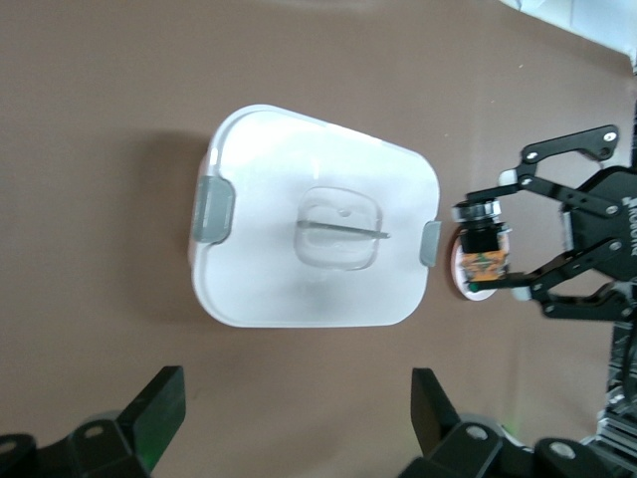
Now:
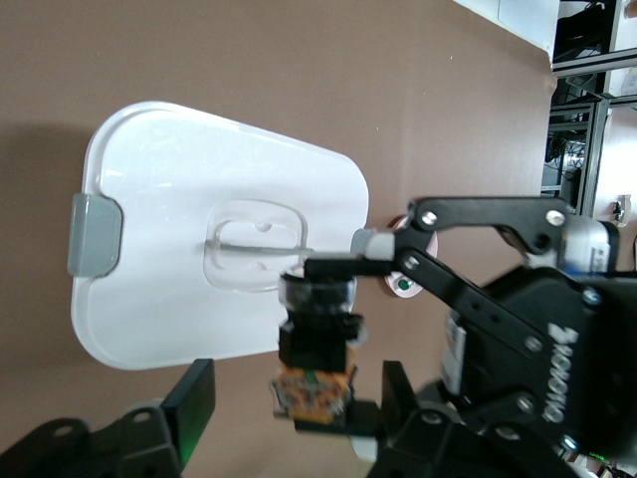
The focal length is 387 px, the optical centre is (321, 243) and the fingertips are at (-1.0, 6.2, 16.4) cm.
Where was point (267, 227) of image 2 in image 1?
[347, 213]
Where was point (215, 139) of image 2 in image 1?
[307, 135]
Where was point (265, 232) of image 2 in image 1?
[346, 217]
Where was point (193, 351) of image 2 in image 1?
[286, 316]
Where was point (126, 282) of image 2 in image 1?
[235, 250]
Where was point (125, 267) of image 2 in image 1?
[235, 237]
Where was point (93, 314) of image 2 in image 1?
[210, 275]
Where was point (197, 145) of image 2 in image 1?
[293, 140]
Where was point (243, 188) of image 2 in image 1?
[328, 178]
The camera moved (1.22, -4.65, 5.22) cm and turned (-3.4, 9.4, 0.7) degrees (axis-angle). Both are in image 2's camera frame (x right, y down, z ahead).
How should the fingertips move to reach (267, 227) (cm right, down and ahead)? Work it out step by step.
In image 1: (347, 213)
Lens distortion: small
With the camera's turn undone = (347, 213) rotated by (3.4, -9.4, -0.7) degrees = (283, 190)
Parallax in y = 190 - 227 = -37 px
Pixels from centre = 190 - 243 = -53 px
Depth = (focal length × move down - pixels from centre × move ahead) / parallax = (387 × (-4.65) - (-53) × 5.22) / (-37) = (-1799.55 - (-276.66)) / (-37) = -1522.89 / (-37) = 41.2 cm
Right of the camera = (x - centre x) × depth / focal length = (267 - 321) × 41.2 / 387 = -5.7 cm
Down from the camera = (y - centre y) × depth / focal length = (227 - 243) × 41.2 / 387 = -1.7 cm
From the fingertips = (right, down, depth) - fingertips = (-5.7, -1.7, 41.2) - (-1.0, 6.2, 16.4) = (-4.7, -7.9, 24.8) cm
Between the fingers? no
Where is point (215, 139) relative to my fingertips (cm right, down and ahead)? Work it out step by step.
In image 1: (307, 135)
Lens distortion: small
With the camera's turn undone = (307, 135) rotated by (3.4, -9.4, -0.7) degrees = (240, 108)
Parallax in y = 108 - 139 = -31 px
Pixels from centre = 108 - 243 = -135 px
Depth = (focal length × move down - pixels from centre × move ahead) / parallax = (387 × (-4.65) - (-135) × 5.22) / (-31) = (-1799.55 - (-704.7)) / (-31) = -1094.85 / (-31) = 35.3 cm
Right of the camera = (x - centre x) × depth / focal length = (215 - 321) × 35.3 / 387 = -9.7 cm
Down from the camera = (y - centre y) × depth / focal length = (139 - 243) × 35.3 / 387 = -9.5 cm
From the fingertips = (right, down, depth) - fingertips = (-9.7, -9.5, 35.3) - (-1.0, 6.2, 16.4) = (-8.7, -15.7, 18.9) cm
Between the fingers? no
